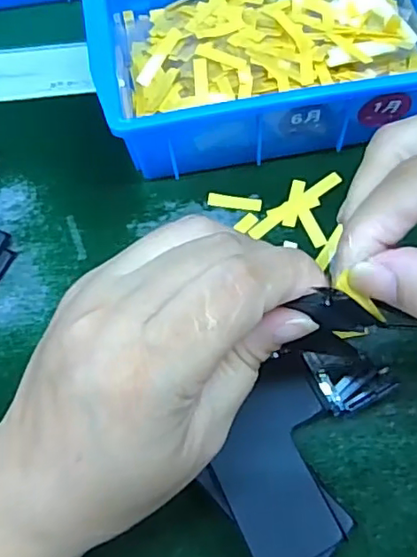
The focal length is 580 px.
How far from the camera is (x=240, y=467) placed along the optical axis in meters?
0.247

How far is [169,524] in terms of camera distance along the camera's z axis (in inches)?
10.33

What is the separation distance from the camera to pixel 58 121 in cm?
34.8

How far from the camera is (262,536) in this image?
23.8cm

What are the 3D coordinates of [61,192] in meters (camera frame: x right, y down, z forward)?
(-0.082, -0.050, 0.331)

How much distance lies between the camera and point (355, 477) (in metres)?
0.268

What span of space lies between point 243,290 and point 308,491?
0.129m

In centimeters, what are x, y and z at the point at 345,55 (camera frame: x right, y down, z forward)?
(8.0, -12.9, 31.5)

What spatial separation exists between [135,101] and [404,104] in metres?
0.150

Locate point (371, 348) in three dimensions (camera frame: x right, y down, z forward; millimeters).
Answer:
(84, 34, 290)

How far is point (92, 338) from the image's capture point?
0.516 feet

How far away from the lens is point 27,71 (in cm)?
36.8

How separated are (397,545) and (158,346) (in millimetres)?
173

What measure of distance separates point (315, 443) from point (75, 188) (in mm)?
189

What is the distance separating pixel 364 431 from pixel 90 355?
0.167 meters

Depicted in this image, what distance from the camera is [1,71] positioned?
0.369 m

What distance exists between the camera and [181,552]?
10.22 inches
